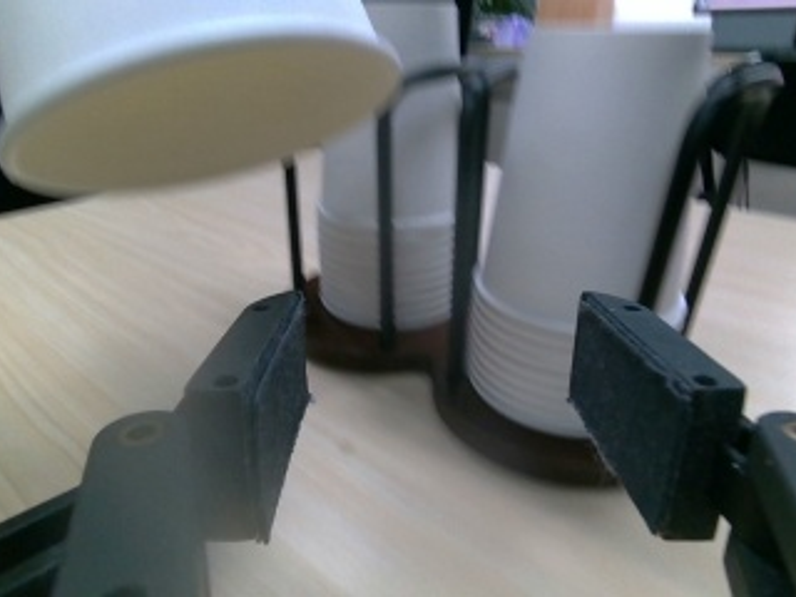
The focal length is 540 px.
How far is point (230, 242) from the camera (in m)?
0.396
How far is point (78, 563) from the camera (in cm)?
4.6
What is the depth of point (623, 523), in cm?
17.4
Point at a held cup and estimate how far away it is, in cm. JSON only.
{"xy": [180, 75], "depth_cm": 8.4}
